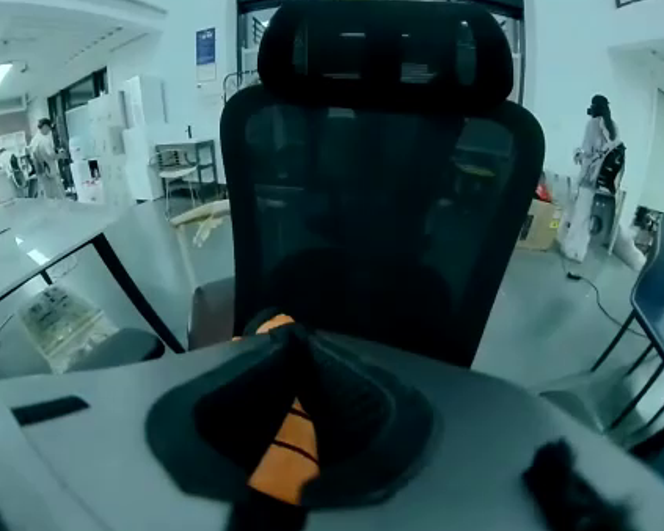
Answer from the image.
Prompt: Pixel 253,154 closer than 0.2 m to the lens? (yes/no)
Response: No.

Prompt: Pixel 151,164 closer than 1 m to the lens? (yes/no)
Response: No.

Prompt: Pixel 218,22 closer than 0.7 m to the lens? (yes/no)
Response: No.

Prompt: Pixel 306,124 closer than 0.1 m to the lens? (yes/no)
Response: No.

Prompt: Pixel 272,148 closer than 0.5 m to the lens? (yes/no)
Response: Yes.

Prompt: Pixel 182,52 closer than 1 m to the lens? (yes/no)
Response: No.

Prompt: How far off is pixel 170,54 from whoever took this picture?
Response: 1.82 m.

